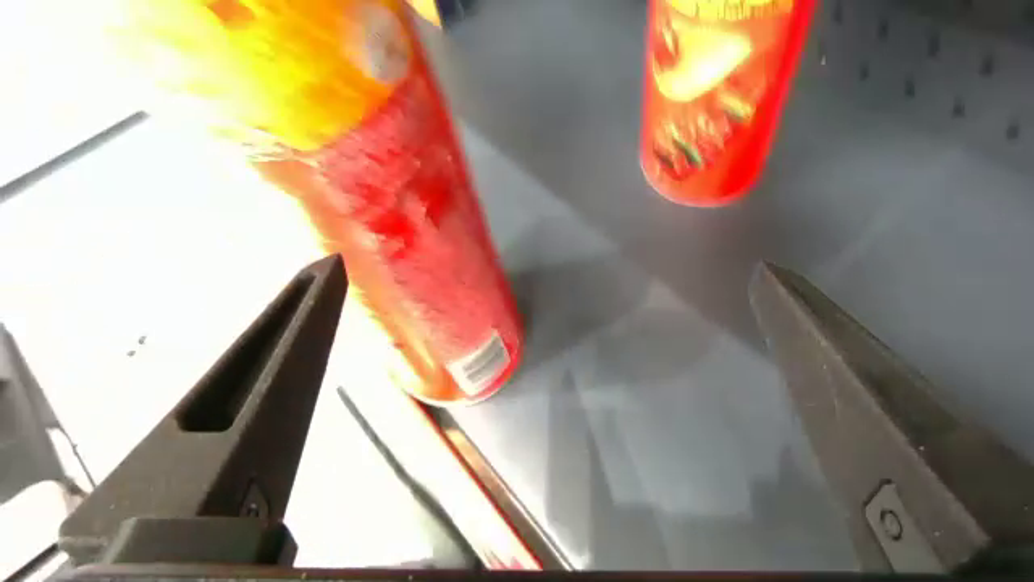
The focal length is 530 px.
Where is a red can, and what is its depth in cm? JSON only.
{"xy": [722, 42], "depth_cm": 22.8}
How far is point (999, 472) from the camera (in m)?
0.070
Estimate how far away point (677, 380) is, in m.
0.261
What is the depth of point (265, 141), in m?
0.134
